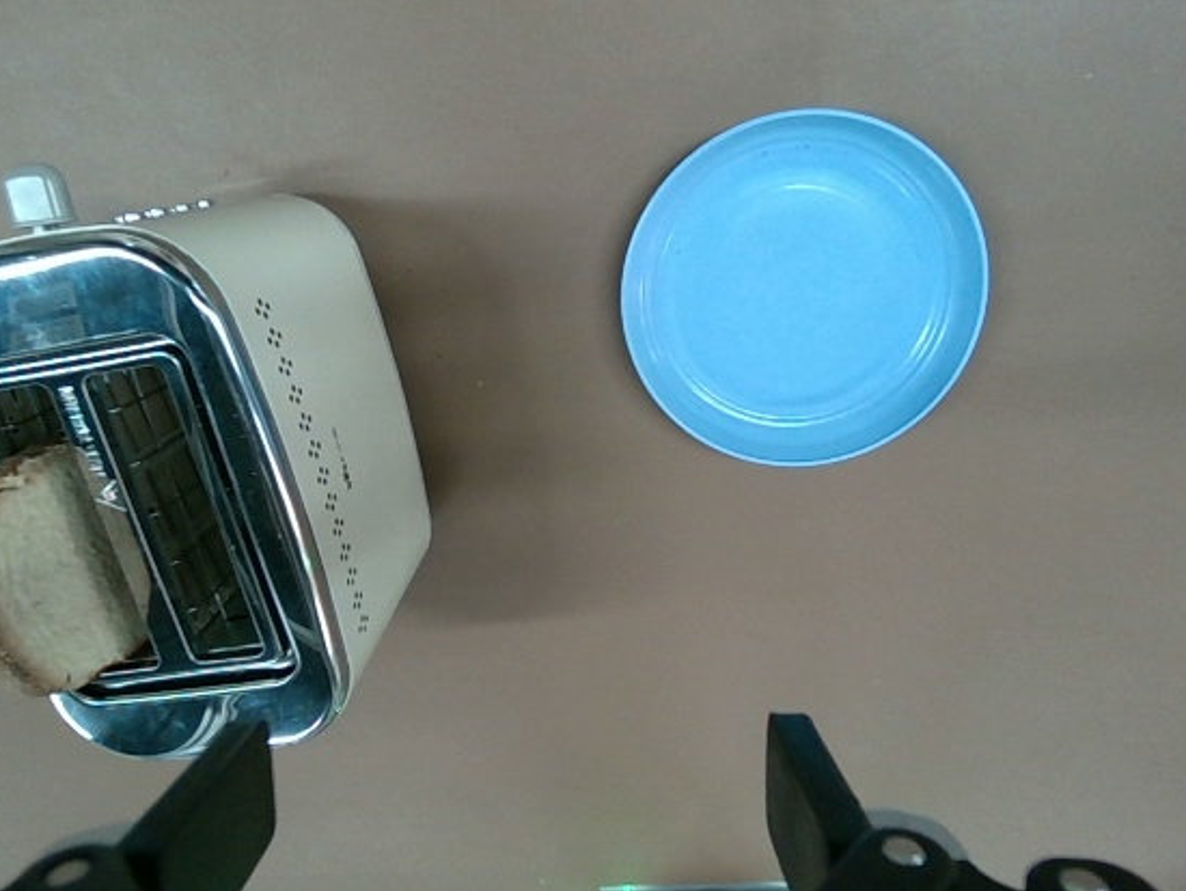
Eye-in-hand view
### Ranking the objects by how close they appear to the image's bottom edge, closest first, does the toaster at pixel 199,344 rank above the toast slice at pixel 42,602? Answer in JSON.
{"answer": "no"}

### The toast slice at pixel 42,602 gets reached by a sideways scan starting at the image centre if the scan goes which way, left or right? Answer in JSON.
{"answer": "left"}

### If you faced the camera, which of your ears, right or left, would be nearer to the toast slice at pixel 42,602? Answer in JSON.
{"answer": "right"}

